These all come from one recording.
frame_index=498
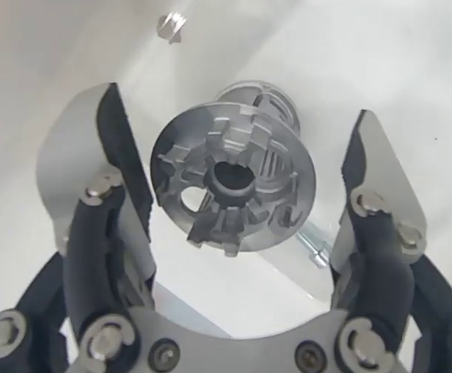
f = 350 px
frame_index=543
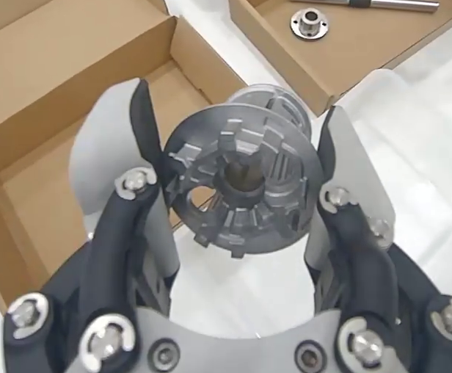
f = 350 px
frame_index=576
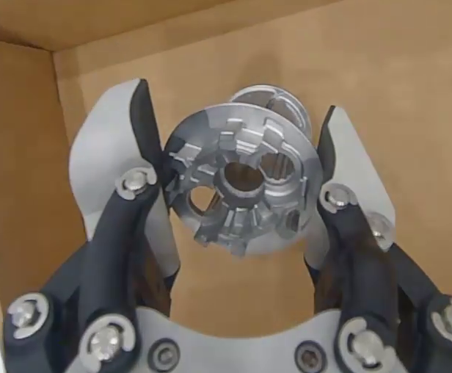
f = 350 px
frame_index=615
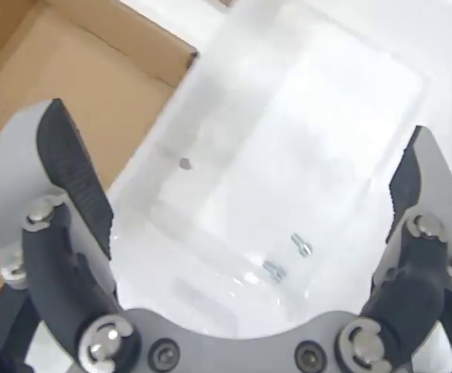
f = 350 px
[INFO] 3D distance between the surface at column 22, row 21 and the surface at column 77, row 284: 38.9 centimeters
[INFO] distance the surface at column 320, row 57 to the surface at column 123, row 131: 21.4 centimeters
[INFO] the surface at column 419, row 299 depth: 7.9 centimeters
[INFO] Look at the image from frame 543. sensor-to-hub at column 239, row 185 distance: 12.4 centimeters
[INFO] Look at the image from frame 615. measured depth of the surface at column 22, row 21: 35.0 centimeters
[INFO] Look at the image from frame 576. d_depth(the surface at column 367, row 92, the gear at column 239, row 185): 5.3 centimeters
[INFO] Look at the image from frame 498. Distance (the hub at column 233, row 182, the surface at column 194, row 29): 8.5 centimeters
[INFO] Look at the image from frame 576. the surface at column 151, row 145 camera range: 11.2 centimeters
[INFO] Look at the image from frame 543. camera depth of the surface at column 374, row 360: 6.6 centimeters
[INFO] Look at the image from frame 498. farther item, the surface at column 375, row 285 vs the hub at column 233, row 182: the hub at column 233, row 182
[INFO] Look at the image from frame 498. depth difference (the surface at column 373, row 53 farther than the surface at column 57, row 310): 7.3 centimeters
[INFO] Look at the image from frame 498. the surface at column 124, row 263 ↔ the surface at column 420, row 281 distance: 7.0 centimeters
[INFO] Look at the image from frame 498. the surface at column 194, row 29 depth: 16.4 centimeters
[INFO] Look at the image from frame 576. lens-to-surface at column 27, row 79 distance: 18.2 centimeters
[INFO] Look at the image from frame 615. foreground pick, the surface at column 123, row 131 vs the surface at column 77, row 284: the surface at column 77, row 284
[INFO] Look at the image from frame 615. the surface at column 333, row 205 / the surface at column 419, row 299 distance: 28.9 centimeters
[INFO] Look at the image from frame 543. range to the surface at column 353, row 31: 48.2 centimeters
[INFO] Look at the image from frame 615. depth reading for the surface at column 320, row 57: 34.2 centimeters
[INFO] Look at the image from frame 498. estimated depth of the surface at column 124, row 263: 8.9 centimeters
